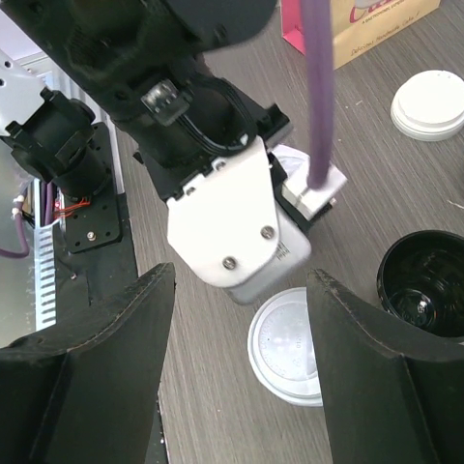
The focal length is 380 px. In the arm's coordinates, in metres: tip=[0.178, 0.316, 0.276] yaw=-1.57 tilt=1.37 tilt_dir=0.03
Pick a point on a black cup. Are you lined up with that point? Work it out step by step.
Black cup: at (439, 282)
Where the gripper would land if lowered vertically: (240, 280)
Offset right in the image ≈ 0.153 m
Offset up in the image ≈ 0.067 m
Image right, in the arm's axes = (cos(yaw), sin(yaw)) = (cos(-1.57), sin(-1.57)) = (0.001, -1.000)
Image up, in the arm's axes = (-sin(yaw), cos(yaw)) = (1.000, 0.001)
Move = offset right × image right + offset up × image up = 0.153 × (0.001, -1.000) + 0.067 × (1.000, 0.001) = (0.067, -0.153) m
Goal = tip + move = (0.178, 0.316) + (0.067, -0.153) = (0.245, 0.163) m
Length of the move = √(0.067² + (-0.153)²) = 0.167 m
Lined up (within 0.02 m)? 0.167 ≥ 0.02, so no
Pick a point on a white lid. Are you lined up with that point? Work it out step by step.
White lid: at (430, 110)
Where the gripper would land if lowered vertically: (240, 280)
Offset right in the image ≈ 0.195 m
Offset up in the image ≈ 0.287 m
Image right, in the arm's axes = (cos(yaw), sin(yaw)) = (cos(-1.57), sin(-1.57)) = (0.001, -1.000)
Image up, in the arm's axes = (-sin(yaw), cos(yaw)) = (1.000, 0.001)
Move = offset right × image right + offset up × image up = 0.195 × (0.001, -1.000) + 0.287 × (1.000, 0.001) = (0.287, -0.195) m
Goal = tip + move = (0.178, 0.316) + (0.287, -0.195) = (0.465, 0.121) m
Length of the move = √(0.287² + (-0.195)²) = 0.347 m
Lined up (within 0.02 m)? 0.347 ≥ 0.02, so no
